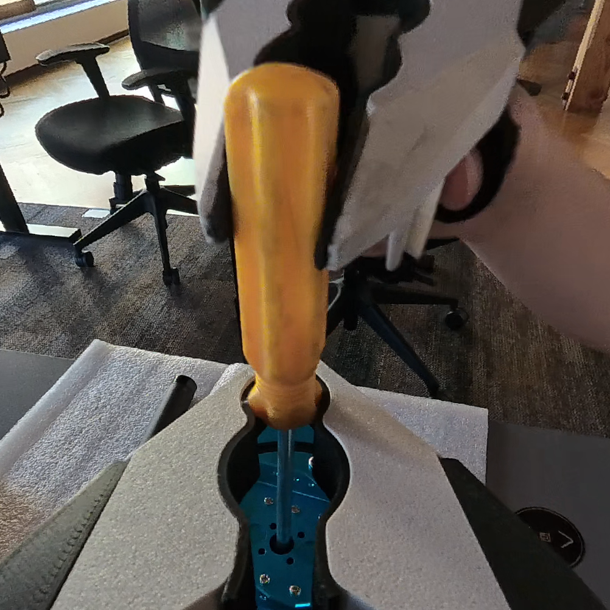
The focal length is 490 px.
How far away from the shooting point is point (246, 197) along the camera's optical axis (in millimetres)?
83

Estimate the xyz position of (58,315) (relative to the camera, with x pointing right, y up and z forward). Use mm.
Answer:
(-832, -61, 1642)

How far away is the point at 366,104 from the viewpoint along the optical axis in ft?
0.300

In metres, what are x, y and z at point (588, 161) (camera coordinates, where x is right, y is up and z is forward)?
(1.377, 0.633, 2.664)

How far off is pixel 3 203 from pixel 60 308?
0.648 meters

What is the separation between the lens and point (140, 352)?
1.162ft

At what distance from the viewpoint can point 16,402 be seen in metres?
0.318

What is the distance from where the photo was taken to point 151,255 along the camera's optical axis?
1.970 meters

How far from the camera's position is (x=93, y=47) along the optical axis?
1.848 m

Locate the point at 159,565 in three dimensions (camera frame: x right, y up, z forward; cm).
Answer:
(-2.2, -4.0, 6.7)

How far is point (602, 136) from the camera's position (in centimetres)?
294.4

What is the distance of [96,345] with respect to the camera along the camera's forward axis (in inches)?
14.27

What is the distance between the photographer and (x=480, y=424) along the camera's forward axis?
293 millimetres
